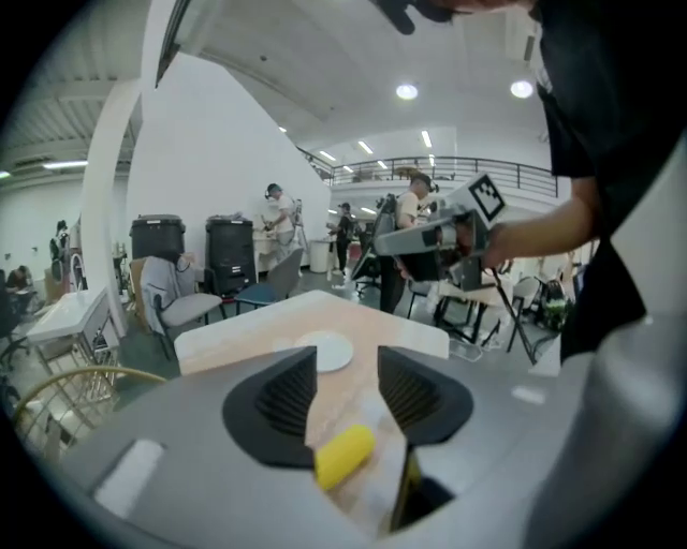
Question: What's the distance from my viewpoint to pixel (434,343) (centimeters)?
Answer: 44 cm

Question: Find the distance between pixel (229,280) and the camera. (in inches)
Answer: 68 in

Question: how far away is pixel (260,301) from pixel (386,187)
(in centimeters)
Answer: 534 cm

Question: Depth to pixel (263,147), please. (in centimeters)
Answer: 230 cm

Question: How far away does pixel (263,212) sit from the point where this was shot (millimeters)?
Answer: 2684 mm

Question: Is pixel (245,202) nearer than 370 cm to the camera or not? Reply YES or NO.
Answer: YES

